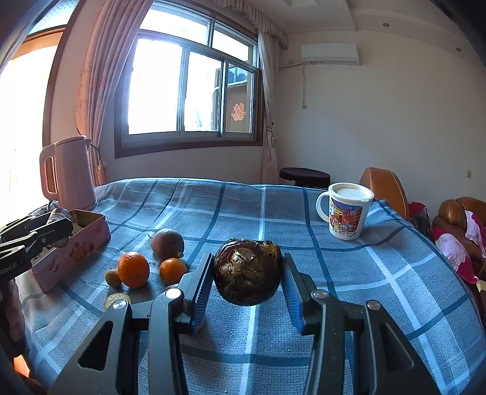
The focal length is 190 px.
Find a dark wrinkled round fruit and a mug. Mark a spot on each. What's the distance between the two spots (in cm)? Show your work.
Dark wrinkled round fruit: at (247, 273), depth ~ 9.6 cm
Mug: at (350, 200), depth ~ 30.0 cm
Offset in the image plane ~ 19.5 cm
Depth offset = 30.0 - 9.6 = 20.4 cm
Total distance = sqrt(offset in the image plane**2 + depth offset**2) = sqrt(19.5**2 + 20.4**2) = 28.2 cm
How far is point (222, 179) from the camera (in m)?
1.953
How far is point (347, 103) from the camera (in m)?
1.795
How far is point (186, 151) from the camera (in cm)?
149.1
